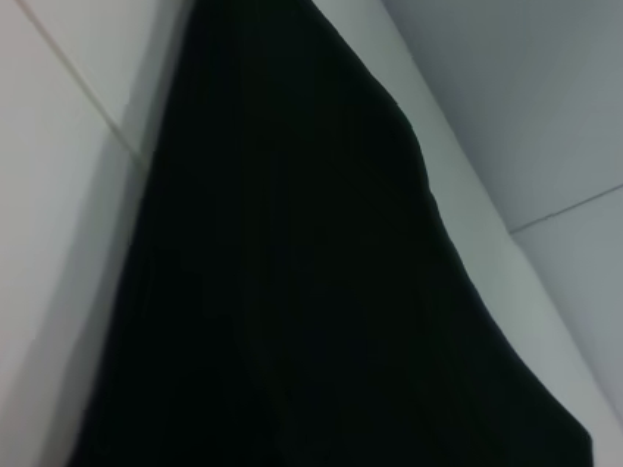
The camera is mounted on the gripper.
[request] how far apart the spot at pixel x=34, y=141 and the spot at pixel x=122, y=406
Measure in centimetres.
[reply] 7.7
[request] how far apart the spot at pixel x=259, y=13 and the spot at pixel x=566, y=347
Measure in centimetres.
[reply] 65.3
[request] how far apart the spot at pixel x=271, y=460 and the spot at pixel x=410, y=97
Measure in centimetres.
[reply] 53.1
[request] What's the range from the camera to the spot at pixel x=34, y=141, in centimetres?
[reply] 24.5
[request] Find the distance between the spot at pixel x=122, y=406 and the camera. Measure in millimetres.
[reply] 226
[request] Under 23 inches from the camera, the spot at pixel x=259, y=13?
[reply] Yes.
